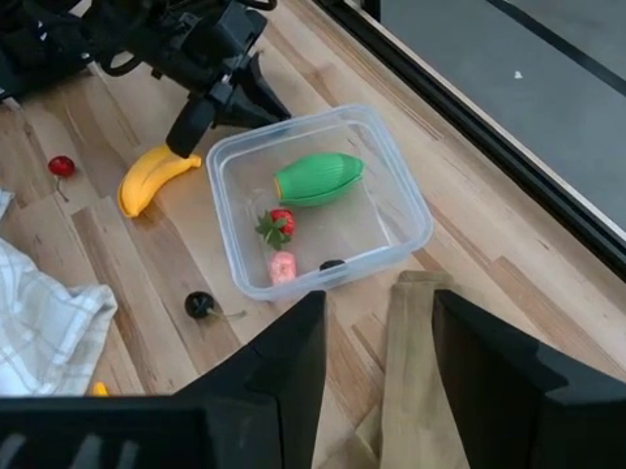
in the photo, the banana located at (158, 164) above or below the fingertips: above
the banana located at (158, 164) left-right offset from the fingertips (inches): 8 to the left
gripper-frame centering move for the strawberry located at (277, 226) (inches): 3 to the left, then 3 down
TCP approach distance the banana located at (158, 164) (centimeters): 34
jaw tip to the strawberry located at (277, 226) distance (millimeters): 296
